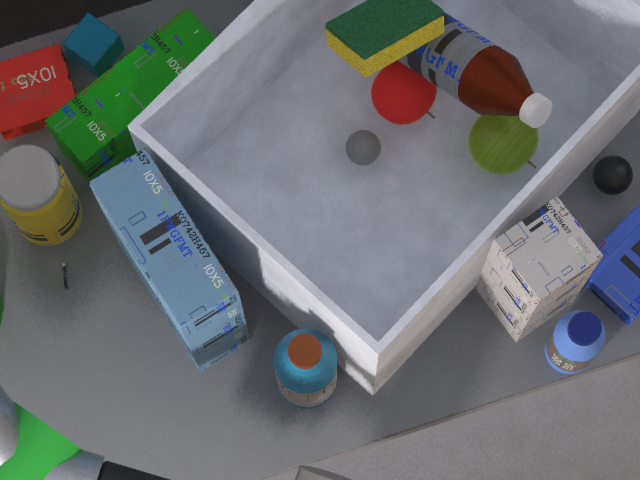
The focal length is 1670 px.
Give the depth of the bottle at pixel x=478, y=74 relative to the camera.
(1) 73 cm (2) 154 cm
Answer: 2
Tell me the distance from the viewpoint to the surface at x=431, y=250.
(1) 99 cm (2) 166 cm
Answer: 2
need distance the bottle at pixel x=478, y=74 to the box at pixel x=620, y=269
(1) 17 cm (2) 11 cm (3) 25 cm
Answer: 3
What's the depth to the box at pixel x=620, y=269?
(1) 163 cm (2) 115 cm
Answer: 1
